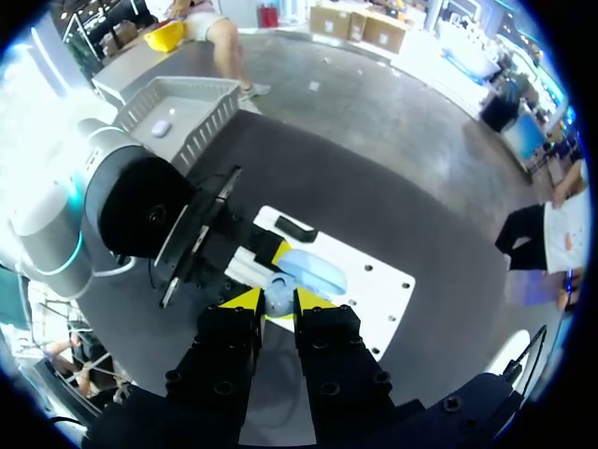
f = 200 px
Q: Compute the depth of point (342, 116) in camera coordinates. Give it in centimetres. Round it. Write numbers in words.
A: one hundred thirty-one centimetres
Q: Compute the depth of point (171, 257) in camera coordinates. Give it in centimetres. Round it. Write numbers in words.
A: thirteen centimetres
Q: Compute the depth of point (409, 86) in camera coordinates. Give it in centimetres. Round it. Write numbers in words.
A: one hundred forty-eight centimetres
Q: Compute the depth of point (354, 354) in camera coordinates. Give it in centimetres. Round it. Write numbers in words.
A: six centimetres
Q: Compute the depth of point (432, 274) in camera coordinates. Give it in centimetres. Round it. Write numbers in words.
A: twenty-eight centimetres
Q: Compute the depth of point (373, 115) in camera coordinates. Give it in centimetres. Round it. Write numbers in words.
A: one hundred thirty-one centimetres
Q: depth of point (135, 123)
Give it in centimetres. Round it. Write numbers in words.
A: forty centimetres
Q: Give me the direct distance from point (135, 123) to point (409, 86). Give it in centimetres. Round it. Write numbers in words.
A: two hundred thirty-seven centimetres
